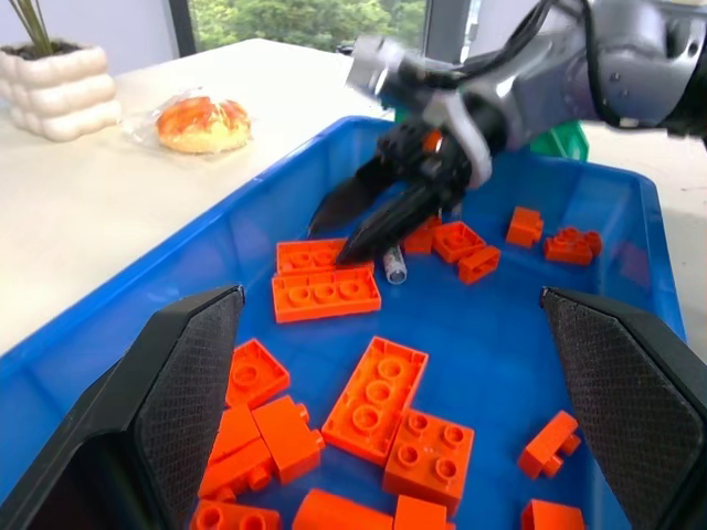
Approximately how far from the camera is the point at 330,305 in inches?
9.79

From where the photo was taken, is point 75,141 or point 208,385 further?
point 75,141

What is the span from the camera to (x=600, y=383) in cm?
7.8

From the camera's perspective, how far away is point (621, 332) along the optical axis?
0.074m

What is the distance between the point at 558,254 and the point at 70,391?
0.969ft

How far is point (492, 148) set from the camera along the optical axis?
26.4 centimetres

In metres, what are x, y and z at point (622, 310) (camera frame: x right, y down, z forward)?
(0.049, 0.008, 0.079)

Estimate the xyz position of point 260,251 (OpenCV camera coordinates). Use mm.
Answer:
(-60, -12, 277)

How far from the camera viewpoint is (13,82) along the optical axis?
431 millimetres

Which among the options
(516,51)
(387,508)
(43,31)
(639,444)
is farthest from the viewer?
(43,31)

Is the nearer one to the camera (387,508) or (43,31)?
(387,508)

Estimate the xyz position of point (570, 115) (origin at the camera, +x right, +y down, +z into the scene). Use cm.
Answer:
(12.7, -9.1, 25.2)

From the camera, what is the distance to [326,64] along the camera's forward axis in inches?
28.10

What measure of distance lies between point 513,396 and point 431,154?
14.1 cm

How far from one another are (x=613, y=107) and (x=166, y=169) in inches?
14.58

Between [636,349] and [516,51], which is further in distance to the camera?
[516,51]

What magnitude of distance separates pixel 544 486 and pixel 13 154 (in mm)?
542

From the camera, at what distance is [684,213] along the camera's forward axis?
1.224 feet

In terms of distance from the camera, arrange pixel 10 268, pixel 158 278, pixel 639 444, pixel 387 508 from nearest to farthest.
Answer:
pixel 639 444 → pixel 387 508 → pixel 158 278 → pixel 10 268

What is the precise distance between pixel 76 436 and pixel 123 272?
157 mm

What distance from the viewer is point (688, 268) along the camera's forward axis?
311 millimetres

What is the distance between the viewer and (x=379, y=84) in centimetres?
24.6

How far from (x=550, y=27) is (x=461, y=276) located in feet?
0.506
